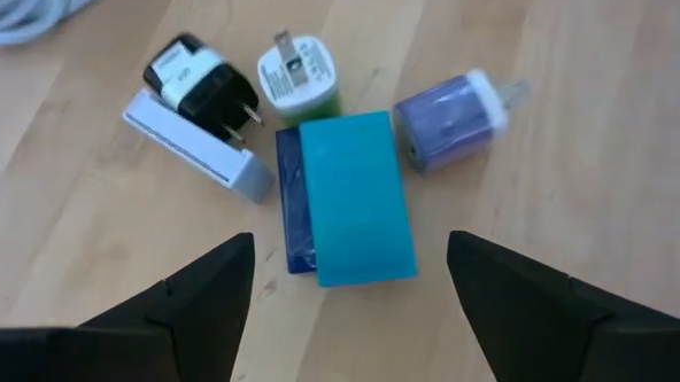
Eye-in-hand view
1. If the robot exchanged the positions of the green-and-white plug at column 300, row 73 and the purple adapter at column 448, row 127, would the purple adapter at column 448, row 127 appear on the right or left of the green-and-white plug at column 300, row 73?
left
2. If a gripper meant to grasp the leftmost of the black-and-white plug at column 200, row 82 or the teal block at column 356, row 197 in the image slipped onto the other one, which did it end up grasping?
the teal block
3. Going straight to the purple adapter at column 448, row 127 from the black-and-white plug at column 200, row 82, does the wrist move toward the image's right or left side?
right
